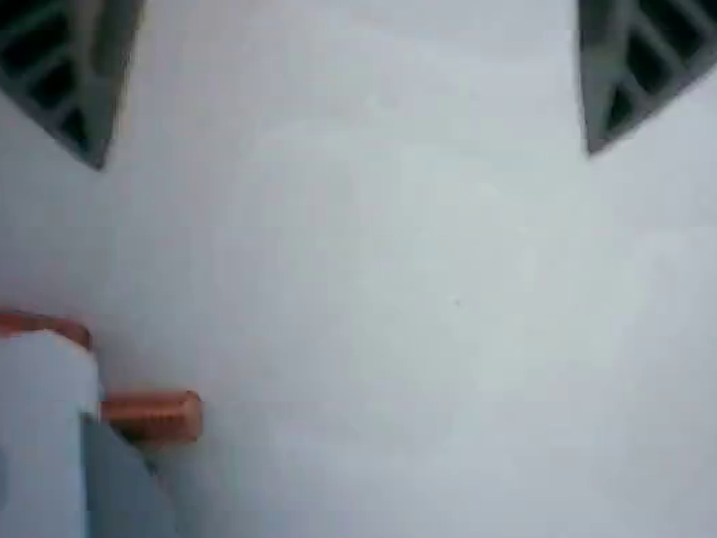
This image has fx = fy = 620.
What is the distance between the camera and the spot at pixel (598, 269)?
about 22.2 cm
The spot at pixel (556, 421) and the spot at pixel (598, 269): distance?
about 5.7 cm
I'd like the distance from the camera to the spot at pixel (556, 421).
about 21.8 cm
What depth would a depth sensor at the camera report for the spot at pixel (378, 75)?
about 22.8 cm
